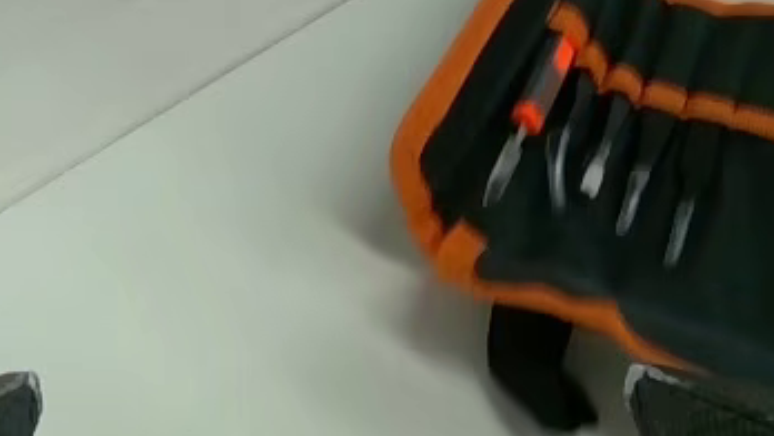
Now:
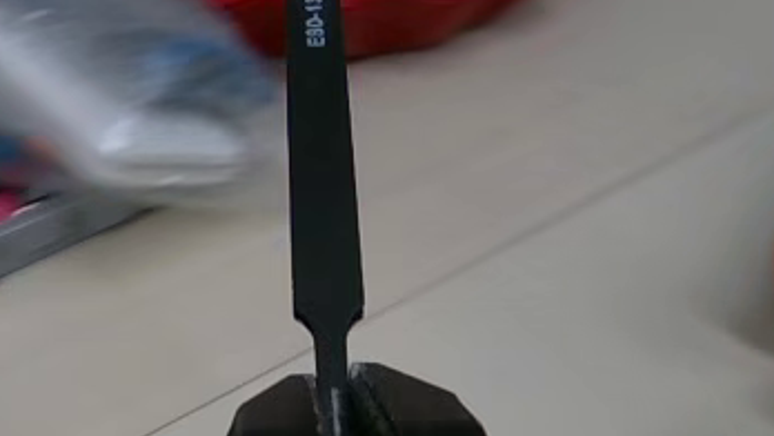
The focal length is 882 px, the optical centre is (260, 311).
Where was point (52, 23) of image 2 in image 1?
out of view
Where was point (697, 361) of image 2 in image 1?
[315, 268]
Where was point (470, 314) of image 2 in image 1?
[76, 223]
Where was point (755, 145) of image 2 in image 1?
[390, 7]
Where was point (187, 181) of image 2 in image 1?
out of view
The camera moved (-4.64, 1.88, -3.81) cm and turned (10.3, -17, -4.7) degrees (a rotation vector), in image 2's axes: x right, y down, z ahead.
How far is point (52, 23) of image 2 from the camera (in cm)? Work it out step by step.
Match in image 1: out of view, so can't triangulate
Depth by eye ≈ 34.0 cm
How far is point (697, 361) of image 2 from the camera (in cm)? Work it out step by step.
Match in image 1: (315, 268)
Lens distortion: small
Without the rotation = (315, 268) rotated by (-10.3, 17, 4.7) degrees = (590, 447)
Disparity in x = 590 - 697 = -107 px
Pixels from centre = 590 - 260 = 330 px
Depth = (focal length · move right - pixels from centre · move ahead) / disparity = (882 · (-4.64) - 330 · (-3.81)) / (-107) = (-4092.48 - (-1257.3)) / (-107) = -2835.18 / (-107) = 26.5 cm
